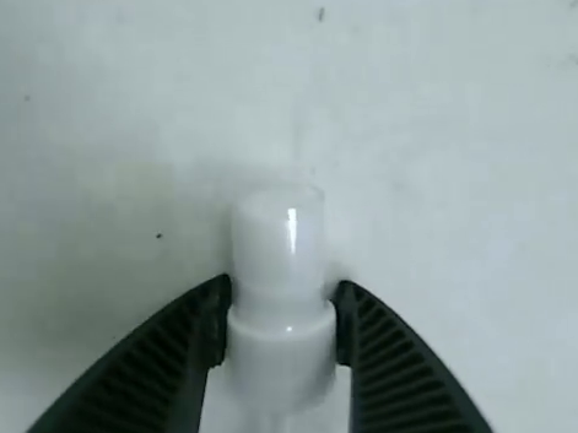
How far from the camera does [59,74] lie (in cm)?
12.5

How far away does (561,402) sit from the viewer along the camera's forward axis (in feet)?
0.517

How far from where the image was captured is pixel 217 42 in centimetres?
12.4

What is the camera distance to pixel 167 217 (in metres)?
0.136

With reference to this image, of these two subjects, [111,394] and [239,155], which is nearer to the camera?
[111,394]

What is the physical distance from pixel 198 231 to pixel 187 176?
0.56 inches

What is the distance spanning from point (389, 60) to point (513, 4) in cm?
2.9

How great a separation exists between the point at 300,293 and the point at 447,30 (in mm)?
67

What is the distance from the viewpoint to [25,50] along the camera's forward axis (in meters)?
0.123

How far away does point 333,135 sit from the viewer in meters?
0.132

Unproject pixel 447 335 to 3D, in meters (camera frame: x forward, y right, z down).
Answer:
(0.150, 0.043, 0.032)

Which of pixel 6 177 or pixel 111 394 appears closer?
pixel 111 394

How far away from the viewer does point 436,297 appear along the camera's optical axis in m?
0.146

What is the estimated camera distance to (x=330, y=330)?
0.409ft

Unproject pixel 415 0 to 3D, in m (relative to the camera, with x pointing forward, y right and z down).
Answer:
(0.124, 0.028, -0.047)

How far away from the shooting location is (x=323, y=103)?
0.426 ft

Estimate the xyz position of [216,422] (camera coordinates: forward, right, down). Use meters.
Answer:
(0.152, -0.020, 0.057)

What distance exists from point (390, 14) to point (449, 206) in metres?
0.048

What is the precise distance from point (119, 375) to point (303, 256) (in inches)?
1.77

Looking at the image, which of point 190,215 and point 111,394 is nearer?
point 111,394

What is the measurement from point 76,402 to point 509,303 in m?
0.110
